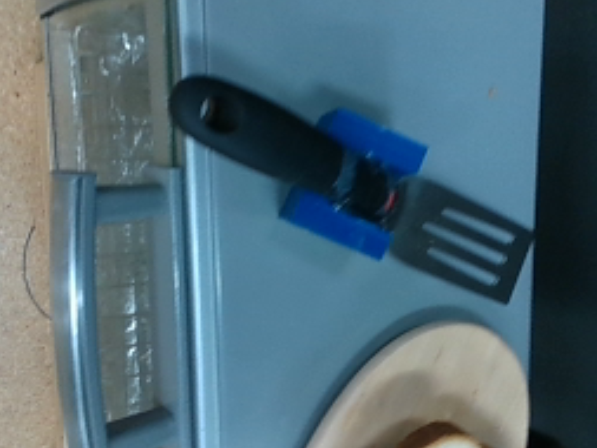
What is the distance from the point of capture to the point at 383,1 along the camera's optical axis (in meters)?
0.32

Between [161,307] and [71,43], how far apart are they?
0.18 metres

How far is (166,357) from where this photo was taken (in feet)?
1.04

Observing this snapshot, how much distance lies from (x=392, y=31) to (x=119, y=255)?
0.725ft

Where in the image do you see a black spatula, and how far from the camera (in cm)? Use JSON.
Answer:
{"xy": [350, 178], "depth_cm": 27.1}

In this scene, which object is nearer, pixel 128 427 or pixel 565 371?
pixel 128 427

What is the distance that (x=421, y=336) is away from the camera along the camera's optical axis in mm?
335

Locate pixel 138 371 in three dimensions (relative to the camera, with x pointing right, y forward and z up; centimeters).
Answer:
(-10.4, 46.6, -9.5)

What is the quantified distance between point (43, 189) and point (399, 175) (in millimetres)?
308

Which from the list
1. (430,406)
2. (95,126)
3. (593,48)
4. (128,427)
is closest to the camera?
(128,427)

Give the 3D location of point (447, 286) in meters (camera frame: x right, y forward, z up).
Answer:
(0.074, 0.358, -0.031)

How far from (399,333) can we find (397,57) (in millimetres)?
131

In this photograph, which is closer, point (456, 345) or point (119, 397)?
point (456, 345)

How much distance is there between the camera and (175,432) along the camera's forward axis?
1.038 ft

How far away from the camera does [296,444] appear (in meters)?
0.34

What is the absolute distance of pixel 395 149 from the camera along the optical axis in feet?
0.92

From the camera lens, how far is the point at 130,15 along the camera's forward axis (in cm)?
32.8

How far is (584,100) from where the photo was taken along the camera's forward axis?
531mm
